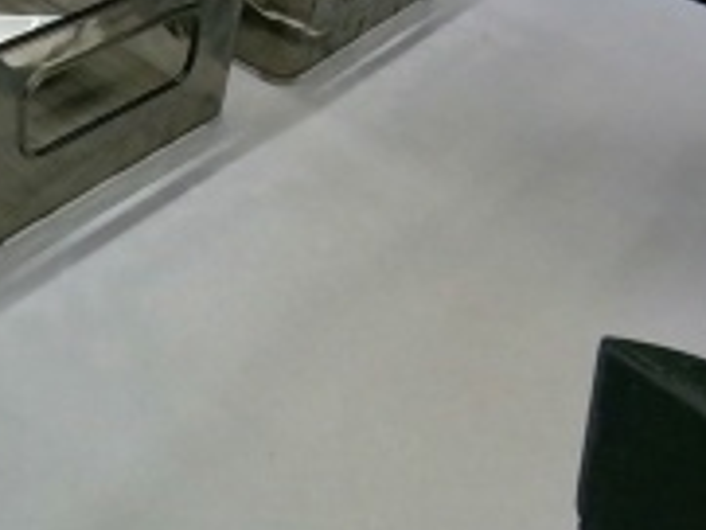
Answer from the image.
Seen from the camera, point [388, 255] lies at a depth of 33 cm.
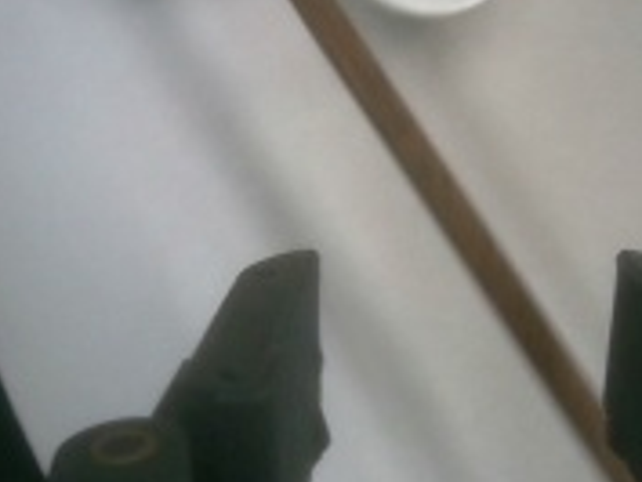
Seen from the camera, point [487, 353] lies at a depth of 18 cm.
